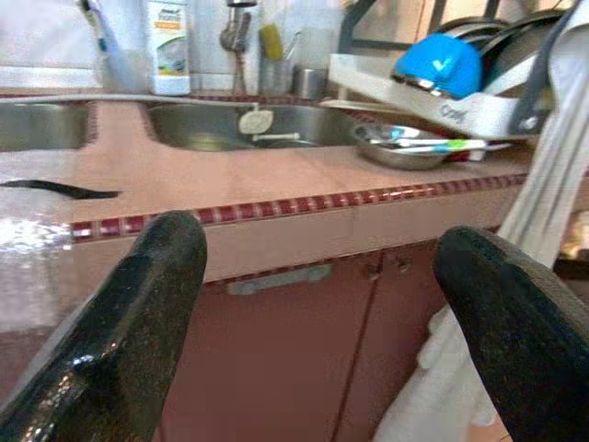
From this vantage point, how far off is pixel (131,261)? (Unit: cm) about 7.2 cm
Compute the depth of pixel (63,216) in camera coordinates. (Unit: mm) about 298 mm
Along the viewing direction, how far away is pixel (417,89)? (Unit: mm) about 594 mm
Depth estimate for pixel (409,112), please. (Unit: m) about 0.620 m
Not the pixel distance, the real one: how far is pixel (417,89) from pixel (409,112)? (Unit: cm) about 4.0 cm
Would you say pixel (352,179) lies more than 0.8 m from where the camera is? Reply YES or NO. NO
